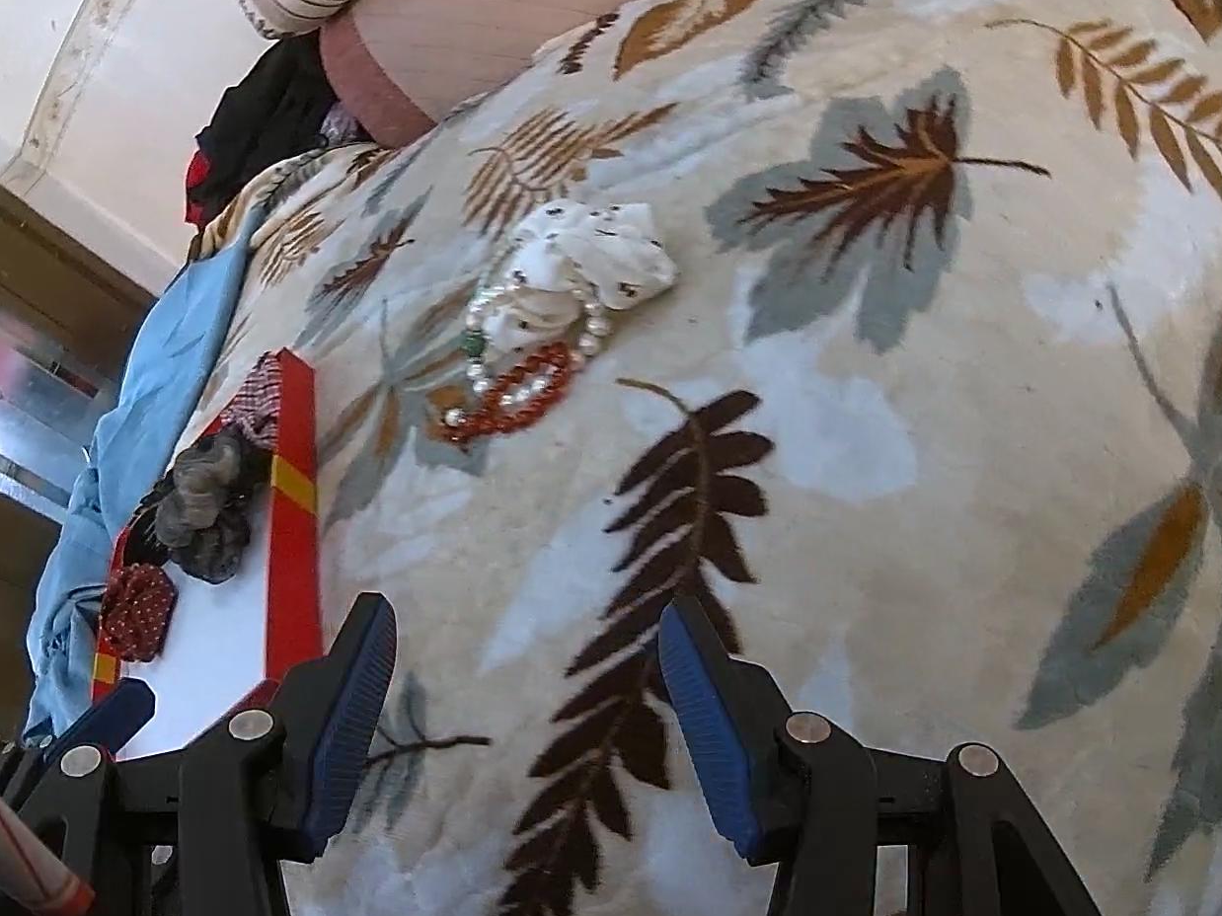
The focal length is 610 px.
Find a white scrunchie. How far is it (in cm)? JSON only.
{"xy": [572, 248], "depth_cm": 21.9}
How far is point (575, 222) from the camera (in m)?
0.253
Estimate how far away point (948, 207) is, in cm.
16.8
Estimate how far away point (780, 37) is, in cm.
27.6
